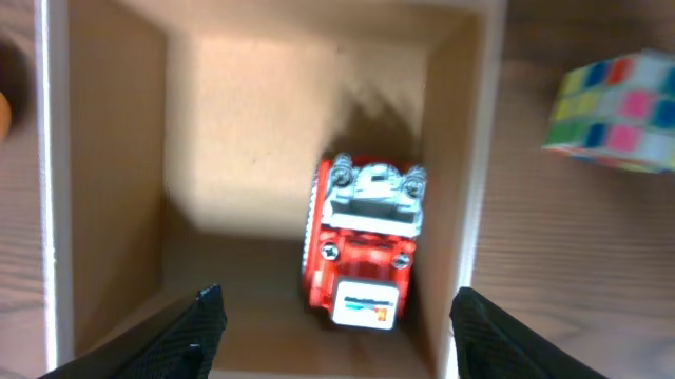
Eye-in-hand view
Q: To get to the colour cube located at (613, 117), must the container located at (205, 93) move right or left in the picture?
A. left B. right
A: B. right
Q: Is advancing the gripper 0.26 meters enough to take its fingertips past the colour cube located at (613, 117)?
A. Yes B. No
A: A. Yes
